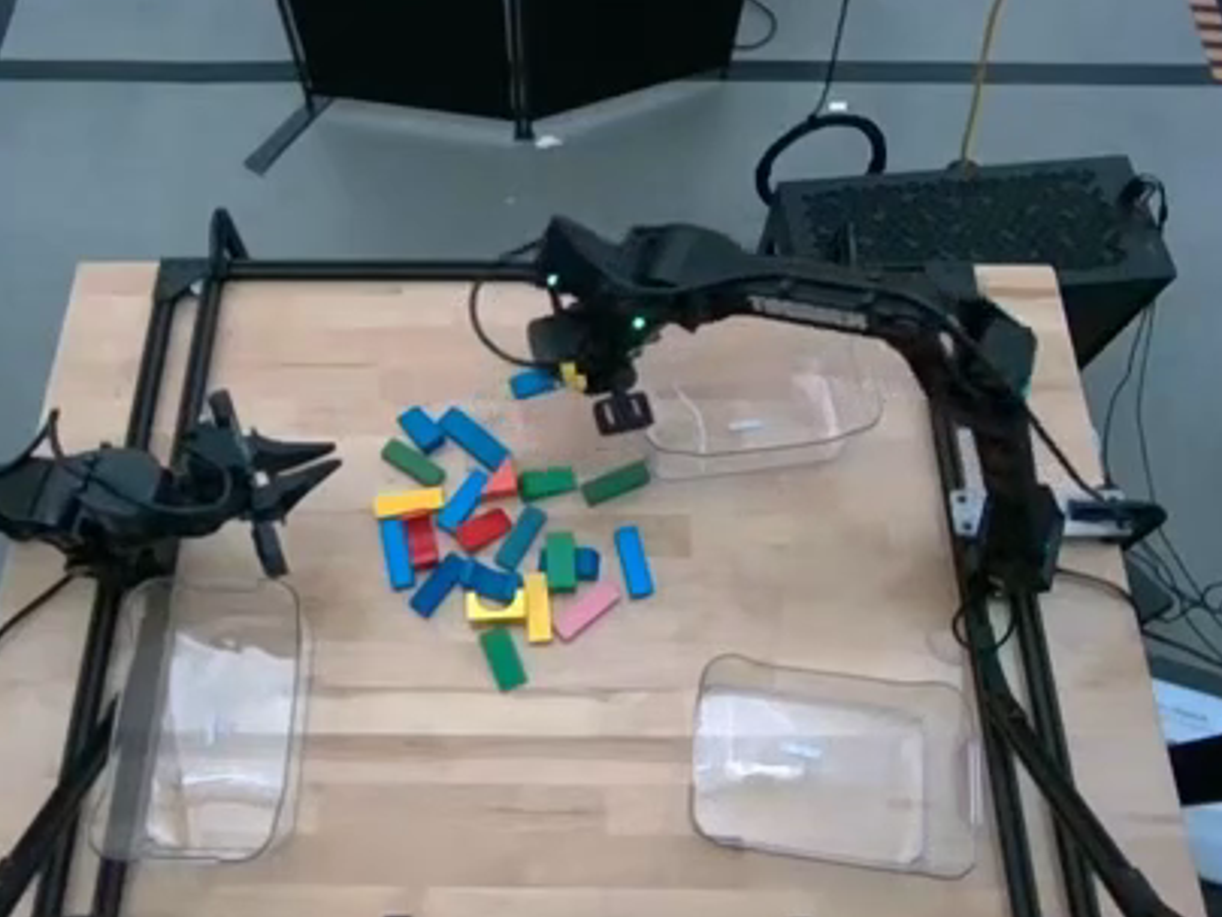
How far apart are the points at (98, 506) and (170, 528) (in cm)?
9.6
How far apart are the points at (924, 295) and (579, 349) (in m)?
0.309
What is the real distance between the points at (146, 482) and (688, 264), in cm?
47.0
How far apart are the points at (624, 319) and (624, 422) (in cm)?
11.3
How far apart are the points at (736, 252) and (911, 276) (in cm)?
13.3
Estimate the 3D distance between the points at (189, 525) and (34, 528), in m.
0.128
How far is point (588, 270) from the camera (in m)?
0.818
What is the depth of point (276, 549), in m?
0.841
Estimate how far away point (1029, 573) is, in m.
0.917
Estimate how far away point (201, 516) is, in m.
0.863
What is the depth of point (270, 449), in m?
0.897
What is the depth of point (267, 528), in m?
0.849
